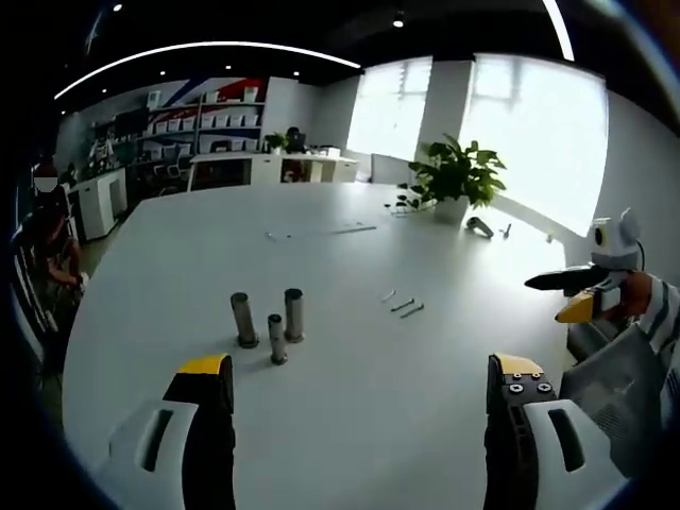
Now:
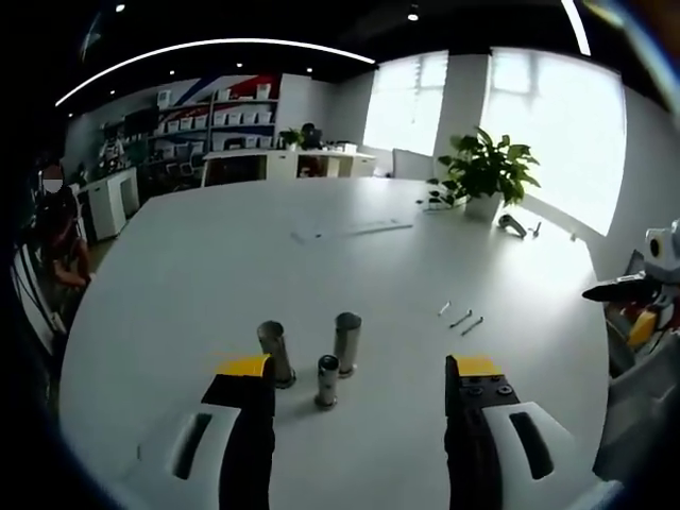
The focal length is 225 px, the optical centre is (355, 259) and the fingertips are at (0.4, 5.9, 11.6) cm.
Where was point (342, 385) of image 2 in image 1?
[291, 347]
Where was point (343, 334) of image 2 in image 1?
[290, 304]
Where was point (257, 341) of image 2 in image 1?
[231, 309]
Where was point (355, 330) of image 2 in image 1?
[298, 301]
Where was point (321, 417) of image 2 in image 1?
[274, 370]
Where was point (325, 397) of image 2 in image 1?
[277, 355]
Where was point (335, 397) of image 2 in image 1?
[285, 356]
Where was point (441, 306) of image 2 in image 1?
[386, 294]
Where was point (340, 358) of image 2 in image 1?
[290, 325]
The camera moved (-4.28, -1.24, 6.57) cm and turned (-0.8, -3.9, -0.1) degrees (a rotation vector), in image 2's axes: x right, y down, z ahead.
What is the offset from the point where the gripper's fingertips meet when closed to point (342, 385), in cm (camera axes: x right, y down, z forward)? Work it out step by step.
In image 1: (291, 347)
Lens distortion: too large to triangulate
Depth by eye ≈ 17.6 cm
Right of the camera ≈ -1.2 cm
Down from the camera ≈ 11.1 cm
Offset = (right, down, depth) - fingertips = (-1.2, 11.1, 17.6) - (0.4, 5.9, 11.6) = (-1.6, 5.2, 6.0) cm
Would closing now pinch that exact spot? no
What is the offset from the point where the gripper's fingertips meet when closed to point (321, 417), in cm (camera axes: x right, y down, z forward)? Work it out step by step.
In image 1: (274, 370)
Lens distortion: too large to triangulate
Depth by eye ≈ 14.6 cm
Right of the camera ≈ -2.8 cm
Down from the camera ≈ 12.5 cm
Offset = (right, down, depth) - fingertips = (-2.8, 12.5, 14.6) - (0.4, 5.9, 11.6) = (-3.2, 6.6, 3.0) cm
Would closing now pinch that exact spot? no
